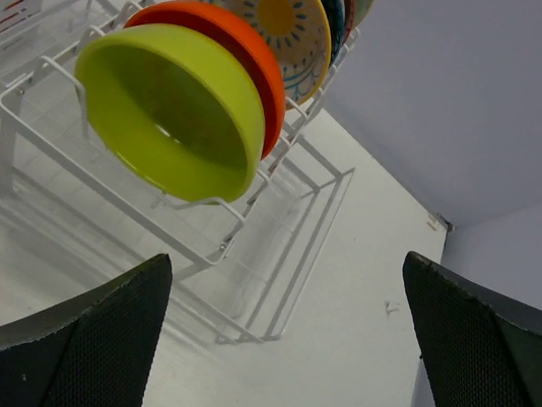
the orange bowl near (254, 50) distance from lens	0.212 metres
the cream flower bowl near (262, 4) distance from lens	0.308 metres
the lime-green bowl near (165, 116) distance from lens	0.259 metres
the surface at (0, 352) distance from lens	0.066 metres
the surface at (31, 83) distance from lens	0.235 metres
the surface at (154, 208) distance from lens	0.502 metres
